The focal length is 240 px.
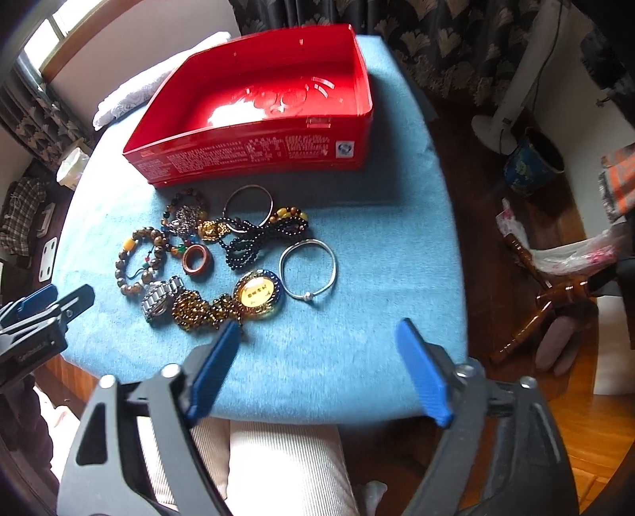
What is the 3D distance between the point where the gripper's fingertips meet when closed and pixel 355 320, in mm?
53

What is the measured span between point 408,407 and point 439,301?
86 mm

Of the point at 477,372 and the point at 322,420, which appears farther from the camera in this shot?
the point at 322,420

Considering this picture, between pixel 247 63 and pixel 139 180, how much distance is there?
0.237m

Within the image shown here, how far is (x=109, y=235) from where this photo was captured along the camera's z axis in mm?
222

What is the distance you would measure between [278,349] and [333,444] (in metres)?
0.140

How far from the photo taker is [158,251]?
19.7 centimetres

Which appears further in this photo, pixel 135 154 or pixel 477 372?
pixel 135 154

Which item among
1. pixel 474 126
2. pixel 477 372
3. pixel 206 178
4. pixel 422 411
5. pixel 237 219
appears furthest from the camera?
pixel 474 126

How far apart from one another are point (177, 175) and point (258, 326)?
0.176 metres

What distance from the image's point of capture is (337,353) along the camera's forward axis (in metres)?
0.168

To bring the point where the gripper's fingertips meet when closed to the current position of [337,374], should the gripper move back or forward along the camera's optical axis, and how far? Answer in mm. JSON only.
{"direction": "forward", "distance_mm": 34}

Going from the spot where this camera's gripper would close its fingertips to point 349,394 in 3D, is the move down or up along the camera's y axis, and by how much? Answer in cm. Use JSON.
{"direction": "down", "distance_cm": 6.1}

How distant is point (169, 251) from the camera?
20.1 cm

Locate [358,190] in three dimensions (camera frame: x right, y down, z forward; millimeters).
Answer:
(36, -62, 208)

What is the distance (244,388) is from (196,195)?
18.4 centimetres

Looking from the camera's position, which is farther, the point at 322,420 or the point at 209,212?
the point at 209,212

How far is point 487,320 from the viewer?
0.638m

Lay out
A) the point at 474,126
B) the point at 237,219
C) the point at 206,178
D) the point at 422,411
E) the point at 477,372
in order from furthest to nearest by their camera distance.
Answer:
the point at 474,126, the point at 206,178, the point at 237,219, the point at 422,411, the point at 477,372

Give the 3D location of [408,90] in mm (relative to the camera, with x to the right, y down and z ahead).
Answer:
(120, -227, 250)

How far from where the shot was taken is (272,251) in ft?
0.647

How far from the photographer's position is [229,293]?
0.621 ft

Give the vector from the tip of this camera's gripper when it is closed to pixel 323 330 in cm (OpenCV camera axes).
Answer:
(0.3, 1.5, 4.5)

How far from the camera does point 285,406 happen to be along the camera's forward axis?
15.7cm

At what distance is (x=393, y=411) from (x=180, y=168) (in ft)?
0.949

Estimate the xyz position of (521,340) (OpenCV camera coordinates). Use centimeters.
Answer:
(60.7, 23.9, 51.1)

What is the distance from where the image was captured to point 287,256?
0.195 meters
